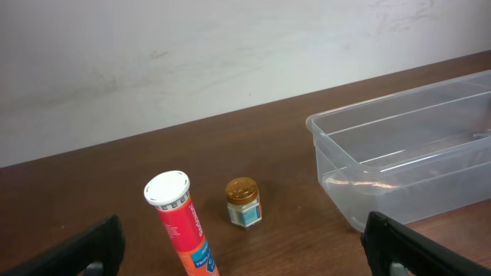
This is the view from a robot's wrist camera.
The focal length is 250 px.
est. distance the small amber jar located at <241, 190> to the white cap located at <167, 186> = 5 inches.
